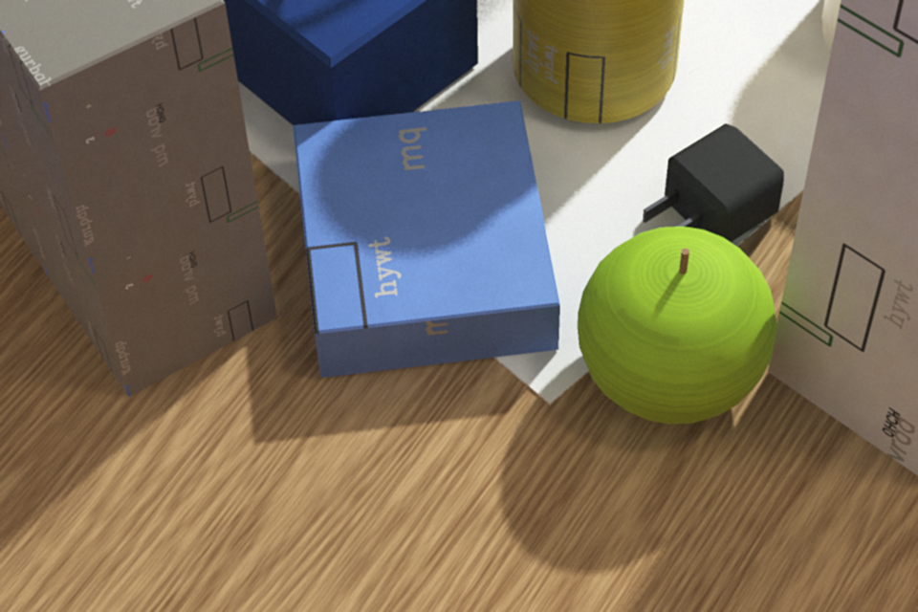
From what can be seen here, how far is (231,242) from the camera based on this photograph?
0.62m

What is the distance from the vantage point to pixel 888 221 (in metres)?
0.55

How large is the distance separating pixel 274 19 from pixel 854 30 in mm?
234

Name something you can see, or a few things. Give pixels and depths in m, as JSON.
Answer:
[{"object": "plug", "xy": [721, 185], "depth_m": 0.666}]

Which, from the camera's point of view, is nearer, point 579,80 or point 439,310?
point 439,310

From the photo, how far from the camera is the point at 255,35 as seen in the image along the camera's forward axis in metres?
0.69

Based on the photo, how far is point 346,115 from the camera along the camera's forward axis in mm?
685

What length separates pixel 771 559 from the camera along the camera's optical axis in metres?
0.61

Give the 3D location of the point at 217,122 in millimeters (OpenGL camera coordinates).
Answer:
(-71, 54, -577)

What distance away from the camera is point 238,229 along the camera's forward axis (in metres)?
0.62

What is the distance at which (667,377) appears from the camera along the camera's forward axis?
1.965 ft

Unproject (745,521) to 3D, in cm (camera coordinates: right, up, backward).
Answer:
(9.1, -6.8, -61.8)

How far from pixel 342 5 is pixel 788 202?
0.17 m

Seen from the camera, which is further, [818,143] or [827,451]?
[827,451]

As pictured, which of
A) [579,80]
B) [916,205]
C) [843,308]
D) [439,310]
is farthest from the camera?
[579,80]

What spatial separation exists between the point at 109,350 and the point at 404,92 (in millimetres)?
147

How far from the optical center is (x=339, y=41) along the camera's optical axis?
26.17 inches

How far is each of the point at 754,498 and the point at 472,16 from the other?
206mm
